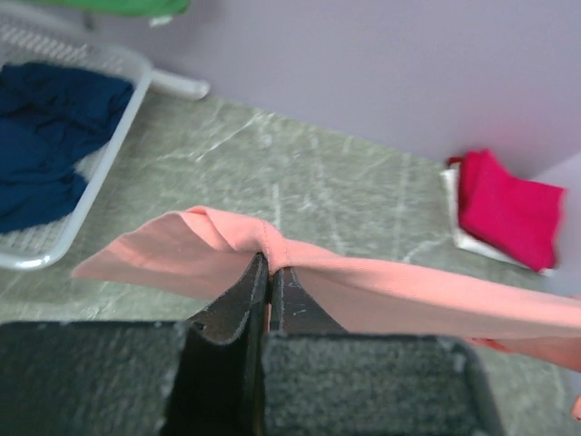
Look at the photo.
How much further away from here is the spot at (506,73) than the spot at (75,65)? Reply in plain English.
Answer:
3.9 inches, approximately.
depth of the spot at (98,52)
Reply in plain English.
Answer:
Maybe 20.6 inches.
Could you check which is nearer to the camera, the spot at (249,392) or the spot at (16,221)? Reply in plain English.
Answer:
I'd say the spot at (249,392).
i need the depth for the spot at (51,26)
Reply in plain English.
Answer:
Its depth is about 19.9 inches.
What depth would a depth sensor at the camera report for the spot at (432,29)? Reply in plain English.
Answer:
22.1 inches.
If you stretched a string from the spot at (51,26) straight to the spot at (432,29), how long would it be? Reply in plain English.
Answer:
Looks like 22.6 inches.
